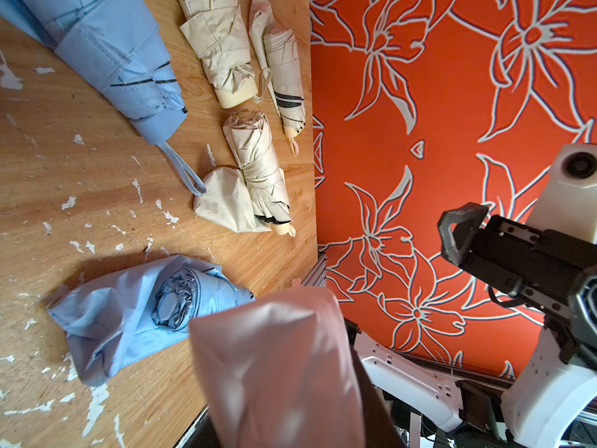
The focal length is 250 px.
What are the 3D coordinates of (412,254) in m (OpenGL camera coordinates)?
(0.315, -0.079, -0.696)

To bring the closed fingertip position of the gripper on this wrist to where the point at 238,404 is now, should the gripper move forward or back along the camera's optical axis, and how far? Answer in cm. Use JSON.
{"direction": "back", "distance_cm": 2.8}

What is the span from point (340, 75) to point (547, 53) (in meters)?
0.425

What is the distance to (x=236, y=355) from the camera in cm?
7.5

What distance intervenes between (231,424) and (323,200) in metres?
0.709

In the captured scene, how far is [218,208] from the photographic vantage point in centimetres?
31.0

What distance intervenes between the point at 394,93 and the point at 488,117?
0.212m

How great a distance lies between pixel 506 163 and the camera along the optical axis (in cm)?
56.3

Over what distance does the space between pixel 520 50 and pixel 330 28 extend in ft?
1.383

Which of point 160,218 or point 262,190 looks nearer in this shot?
point 160,218

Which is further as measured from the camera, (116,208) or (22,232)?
(116,208)

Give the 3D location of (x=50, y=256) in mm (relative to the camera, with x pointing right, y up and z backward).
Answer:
(-174, -21, -177)

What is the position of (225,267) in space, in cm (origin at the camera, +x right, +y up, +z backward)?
(-10.2, -5.6, -35.1)

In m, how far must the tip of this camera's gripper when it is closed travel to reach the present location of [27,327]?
0.196

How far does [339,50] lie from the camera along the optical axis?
0.641 meters

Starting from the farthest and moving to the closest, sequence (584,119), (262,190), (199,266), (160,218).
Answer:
(584,119), (262,190), (199,266), (160,218)

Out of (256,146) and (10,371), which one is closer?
(10,371)

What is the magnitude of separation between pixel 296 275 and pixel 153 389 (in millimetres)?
360

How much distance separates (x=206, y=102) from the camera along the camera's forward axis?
11.78 inches

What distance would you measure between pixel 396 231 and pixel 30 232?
0.695m

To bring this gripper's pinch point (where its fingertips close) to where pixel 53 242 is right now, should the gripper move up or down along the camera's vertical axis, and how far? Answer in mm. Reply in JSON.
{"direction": "up", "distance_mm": 35}

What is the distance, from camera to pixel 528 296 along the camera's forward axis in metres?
0.242

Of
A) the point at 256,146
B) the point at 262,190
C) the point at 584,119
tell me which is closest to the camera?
the point at 256,146

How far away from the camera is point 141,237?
0.779 ft

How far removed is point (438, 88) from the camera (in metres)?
0.579

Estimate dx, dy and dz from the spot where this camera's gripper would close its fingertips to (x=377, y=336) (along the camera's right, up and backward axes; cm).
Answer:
(24.8, -28.4, -70.4)

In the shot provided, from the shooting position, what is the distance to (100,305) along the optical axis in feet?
0.612
